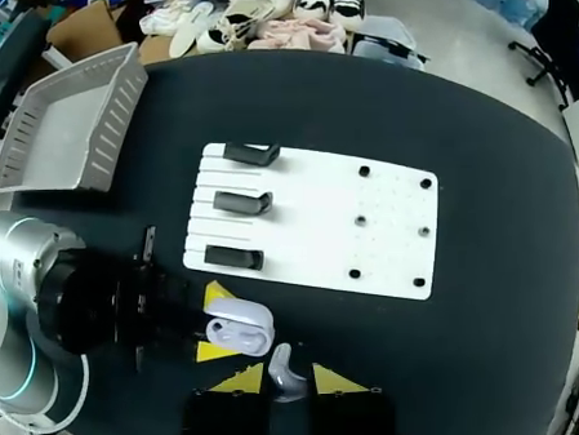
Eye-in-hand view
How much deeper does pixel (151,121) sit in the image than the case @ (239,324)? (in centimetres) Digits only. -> 18.0
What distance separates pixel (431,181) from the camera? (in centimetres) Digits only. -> 30.3
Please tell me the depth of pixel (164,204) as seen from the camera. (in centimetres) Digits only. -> 33.3
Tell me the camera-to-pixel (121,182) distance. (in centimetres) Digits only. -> 34.5
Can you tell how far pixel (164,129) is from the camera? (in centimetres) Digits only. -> 35.7
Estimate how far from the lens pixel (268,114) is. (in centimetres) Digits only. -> 34.9
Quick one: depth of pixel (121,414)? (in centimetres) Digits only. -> 27.6
